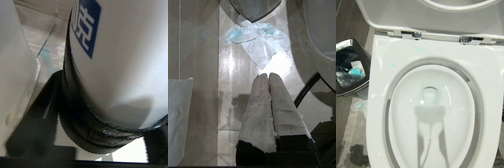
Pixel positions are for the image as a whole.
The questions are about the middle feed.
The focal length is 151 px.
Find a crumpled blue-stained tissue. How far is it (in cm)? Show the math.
Location: (257, 42)
Endpoints: (247, 53), (268, 23)
Size in pixels = sqrt((268 - 247)**2 + (53 - 23)**2) = 37 px
True size ~ 14.4 cm
Depth = focal length * true size / size in pixels = 151 * 14.4 / 37 = 58.8 cm
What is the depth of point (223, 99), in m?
0.61
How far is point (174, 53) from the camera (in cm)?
31.5
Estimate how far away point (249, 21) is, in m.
0.57
